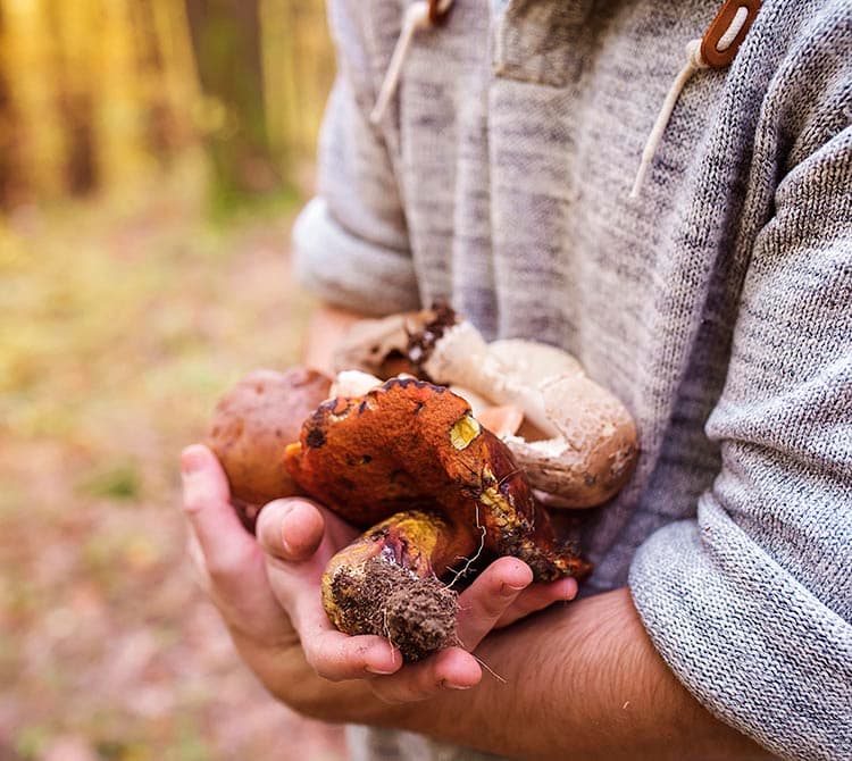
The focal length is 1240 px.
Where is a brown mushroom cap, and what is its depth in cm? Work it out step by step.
Location: (262, 433)
Edges: (243, 521), (292, 368)
Span in the image = √((292 − 243)² + (521 − 368)²) = 161 px
True span ≈ 7.9 cm
Depth = focal length × true span / span in the image = 1240 × 7.9 / 161 = 60.8 cm
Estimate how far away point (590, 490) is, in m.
0.58
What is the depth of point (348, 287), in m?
0.79
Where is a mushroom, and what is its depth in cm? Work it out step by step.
Location: (416, 508)
Edges: (352, 396), (452, 640)
Span in the image = √((452 − 352)² + (640 − 396)²) = 264 px
True span ≈ 11.1 cm
Depth = focal length × true span / span in the image = 1240 × 11.1 / 264 = 52.1 cm
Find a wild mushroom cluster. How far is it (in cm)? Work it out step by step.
Location: (427, 461)
Edges: (226, 471), (635, 454)
Span in the image = √((635 − 226)² + (471 − 454)²) = 409 px
True span ≈ 18.3 cm
Depth = focal length × true span / span in the image = 1240 × 18.3 / 409 = 55.5 cm
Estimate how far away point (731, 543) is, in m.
0.53
